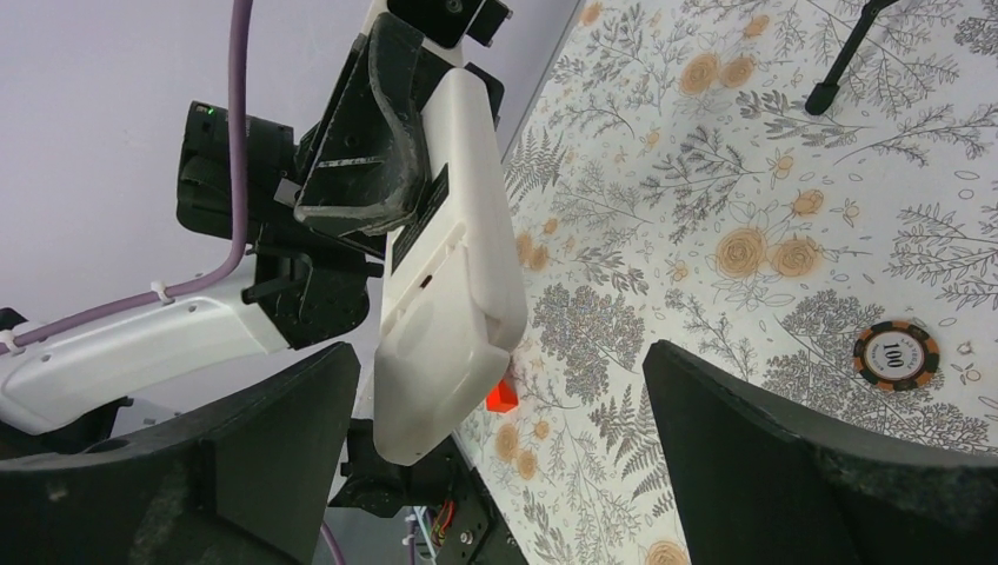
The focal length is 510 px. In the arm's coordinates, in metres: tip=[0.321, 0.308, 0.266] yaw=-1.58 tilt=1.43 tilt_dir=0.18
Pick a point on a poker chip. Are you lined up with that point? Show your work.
Poker chip: pixel (896, 352)
Where the gripper would land if it went straight down: (501, 350)
Error right in the picture ≈ 0.032 m
Error up in the picture ≈ 0.043 m
Picture right, in the arm's axes = (cos(yaw), sin(yaw)) = (cos(-1.58), sin(-1.58)) = (-0.009, -1.000)
Picture up, in the arm's axes = (-sin(yaw), cos(yaw)) = (1.000, -0.009)
Move = error right × picture right + error up × picture up = 0.032 × (-0.009, -1.000) + 0.043 × (1.000, -0.009) = (0.043, -0.032) m
Goal = tip + move = (0.321, 0.308) + (0.043, -0.032) = (0.364, 0.276) m
Distance to move = √(0.043² + (-0.032)²) = 0.054 m
Lined up (within 0.02 m)? 0.054 ≥ 0.02, so no
